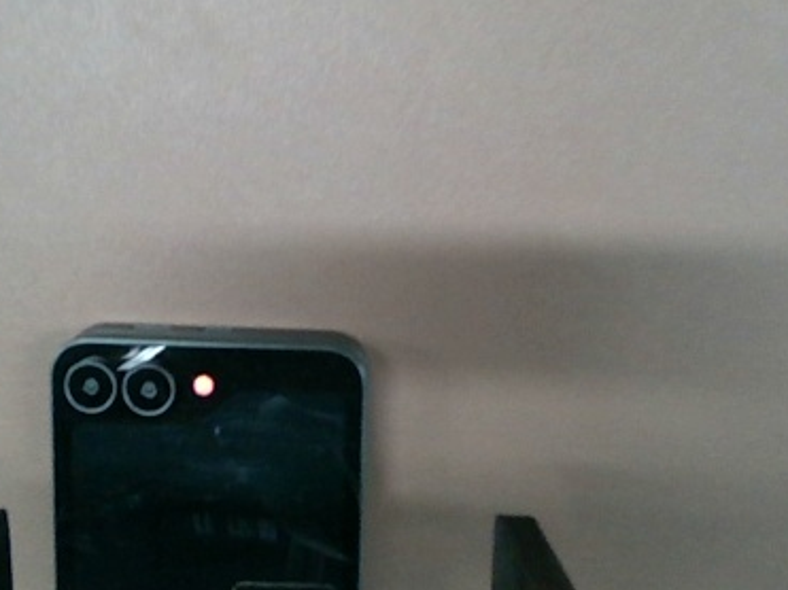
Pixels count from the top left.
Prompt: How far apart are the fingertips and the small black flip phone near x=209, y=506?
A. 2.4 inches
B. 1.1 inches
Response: B

